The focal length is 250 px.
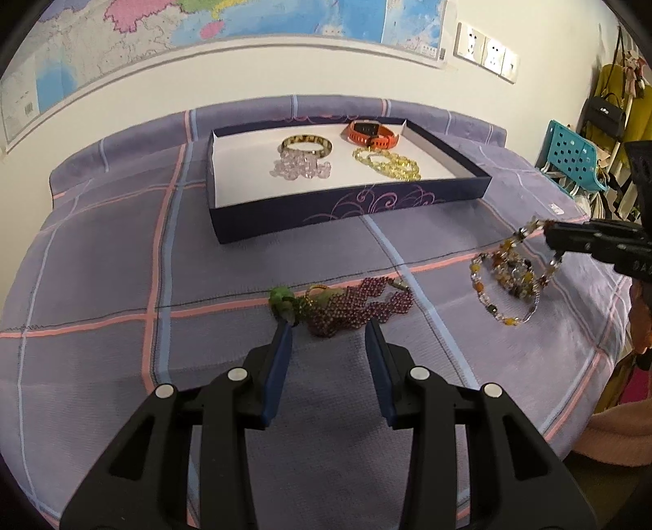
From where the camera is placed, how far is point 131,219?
0.179 meters

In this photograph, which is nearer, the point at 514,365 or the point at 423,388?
the point at 423,388

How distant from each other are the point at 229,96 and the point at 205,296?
34.3 centimetres

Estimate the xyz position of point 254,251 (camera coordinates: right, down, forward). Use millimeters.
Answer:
(-52, -8, 172)

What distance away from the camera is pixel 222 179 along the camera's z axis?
0.229m

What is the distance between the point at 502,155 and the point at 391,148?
30.0cm

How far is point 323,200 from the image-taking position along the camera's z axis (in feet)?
0.597

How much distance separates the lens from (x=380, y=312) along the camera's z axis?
0.149 meters

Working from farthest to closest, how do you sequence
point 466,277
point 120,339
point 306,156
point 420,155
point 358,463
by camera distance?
point 420,155
point 306,156
point 466,277
point 120,339
point 358,463

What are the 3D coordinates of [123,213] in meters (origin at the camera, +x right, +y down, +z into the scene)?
(-0.201, -0.049, 0.183)

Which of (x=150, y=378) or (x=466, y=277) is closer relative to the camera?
(x=150, y=378)

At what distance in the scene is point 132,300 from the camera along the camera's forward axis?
13.1 cm

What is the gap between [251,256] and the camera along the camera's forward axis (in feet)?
0.554

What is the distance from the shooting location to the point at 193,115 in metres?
0.297

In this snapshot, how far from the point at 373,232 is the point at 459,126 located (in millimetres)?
473

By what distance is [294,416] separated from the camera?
0.104 meters

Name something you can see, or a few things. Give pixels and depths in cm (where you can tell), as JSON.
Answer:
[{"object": "orange watch", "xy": [369, 131]}, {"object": "multicoloured bead necklace", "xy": [503, 282]}, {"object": "dark box", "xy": [286, 221], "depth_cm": 18.4}, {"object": "clear bead bracelet", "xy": [299, 168]}, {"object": "yellow bead bracelet", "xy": [387, 162]}, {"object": "teal chair", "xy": [571, 157]}]

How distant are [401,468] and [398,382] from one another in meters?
0.062
